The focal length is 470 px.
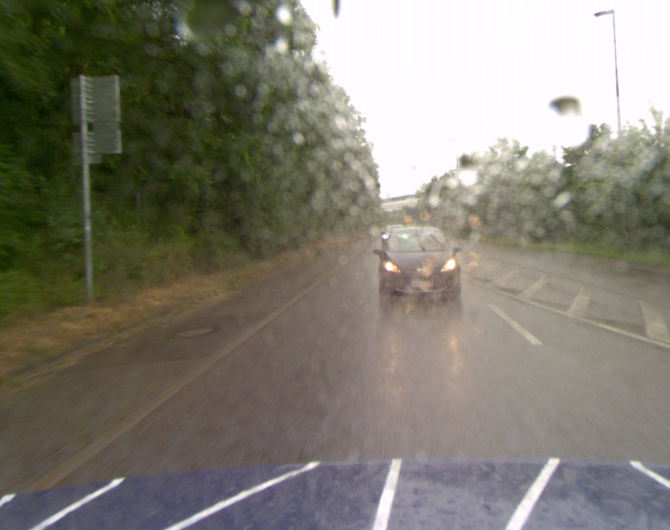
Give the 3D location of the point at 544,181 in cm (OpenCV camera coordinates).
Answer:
(1374, -544, 2834)

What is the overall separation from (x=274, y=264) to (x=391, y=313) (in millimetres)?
10172

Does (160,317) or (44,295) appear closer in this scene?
(44,295)

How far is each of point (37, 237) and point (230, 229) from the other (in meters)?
8.37

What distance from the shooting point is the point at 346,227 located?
4396cm

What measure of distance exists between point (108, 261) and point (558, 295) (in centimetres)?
906

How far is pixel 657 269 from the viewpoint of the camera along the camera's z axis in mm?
12573

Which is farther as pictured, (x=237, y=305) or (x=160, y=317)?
(x=237, y=305)

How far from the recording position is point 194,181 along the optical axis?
569 inches

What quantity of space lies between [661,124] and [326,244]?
20193 mm

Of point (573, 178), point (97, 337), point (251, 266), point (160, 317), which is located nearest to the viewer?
point (97, 337)

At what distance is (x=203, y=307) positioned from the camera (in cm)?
1086

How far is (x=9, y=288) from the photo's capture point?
7.35 meters

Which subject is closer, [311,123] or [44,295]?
[44,295]

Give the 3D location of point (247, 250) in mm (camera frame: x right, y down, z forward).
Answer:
(-2821, -536, 16395)

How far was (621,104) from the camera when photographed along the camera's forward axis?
648 inches

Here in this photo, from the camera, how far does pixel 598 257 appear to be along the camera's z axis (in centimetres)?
1725

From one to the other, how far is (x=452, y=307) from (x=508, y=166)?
3190 cm

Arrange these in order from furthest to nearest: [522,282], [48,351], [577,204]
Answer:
[577,204], [522,282], [48,351]

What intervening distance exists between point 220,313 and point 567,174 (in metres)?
23.8

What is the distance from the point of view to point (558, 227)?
26.5 m

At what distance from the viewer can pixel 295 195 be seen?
2203 centimetres

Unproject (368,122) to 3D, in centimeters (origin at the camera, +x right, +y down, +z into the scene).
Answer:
(357, -1401, 4448)
